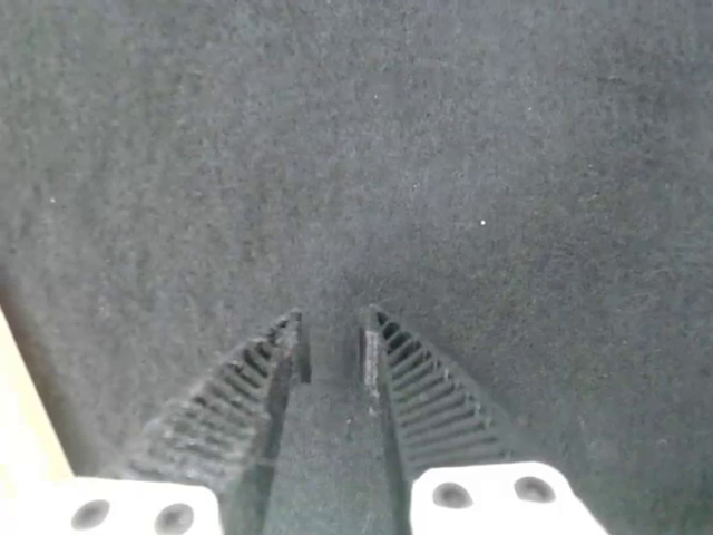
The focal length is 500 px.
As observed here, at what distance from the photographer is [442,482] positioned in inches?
3.10

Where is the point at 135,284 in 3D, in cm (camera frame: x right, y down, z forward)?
(-6.5, 0.5, 13.9)

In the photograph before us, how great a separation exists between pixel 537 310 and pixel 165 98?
0.390ft

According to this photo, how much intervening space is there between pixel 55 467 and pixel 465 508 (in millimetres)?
119

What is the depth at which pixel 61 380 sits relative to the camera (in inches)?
5.49

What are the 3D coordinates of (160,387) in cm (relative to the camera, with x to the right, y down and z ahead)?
(-5.8, 3.3, 14.0)

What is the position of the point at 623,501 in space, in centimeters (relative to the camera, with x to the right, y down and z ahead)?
(7.2, 6.6, 14.3)

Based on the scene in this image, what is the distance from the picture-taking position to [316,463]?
0.141 m

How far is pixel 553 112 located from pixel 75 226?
136 mm

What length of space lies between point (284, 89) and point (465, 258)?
69 millimetres

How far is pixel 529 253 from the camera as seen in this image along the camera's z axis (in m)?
0.141

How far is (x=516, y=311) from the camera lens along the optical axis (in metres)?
0.142

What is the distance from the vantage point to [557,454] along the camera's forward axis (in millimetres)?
143

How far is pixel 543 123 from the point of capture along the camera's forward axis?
0.141m

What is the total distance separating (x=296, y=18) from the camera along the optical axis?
5.48 inches

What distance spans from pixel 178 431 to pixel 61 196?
0.289 feet

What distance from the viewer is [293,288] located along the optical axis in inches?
5.52

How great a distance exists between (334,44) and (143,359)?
102 millimetres
